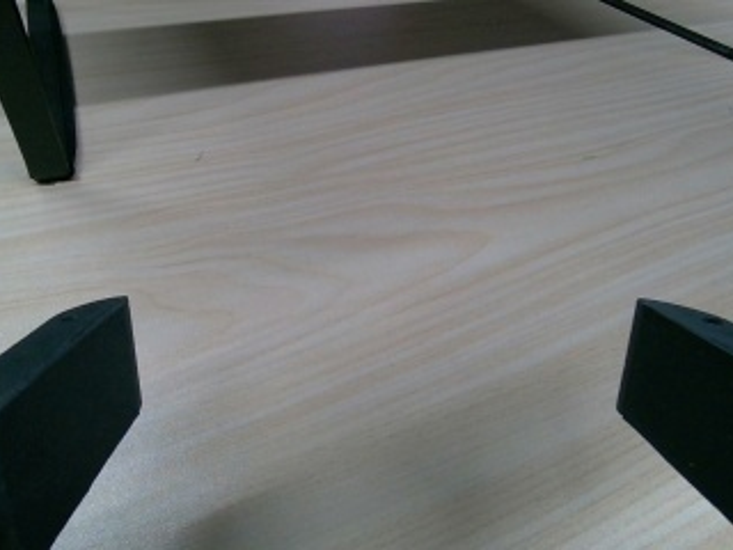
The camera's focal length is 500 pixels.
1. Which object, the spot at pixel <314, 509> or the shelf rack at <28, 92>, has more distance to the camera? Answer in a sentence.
It's the shelf rack at <28, 92>.
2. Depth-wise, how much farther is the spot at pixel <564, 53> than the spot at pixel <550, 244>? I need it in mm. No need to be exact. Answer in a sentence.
The gap is 157 millimeters.
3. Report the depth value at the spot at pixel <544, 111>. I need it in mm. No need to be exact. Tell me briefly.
Somewhere near 327 millimeters.
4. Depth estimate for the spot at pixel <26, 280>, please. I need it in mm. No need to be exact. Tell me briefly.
Looks like 191 millimeters.
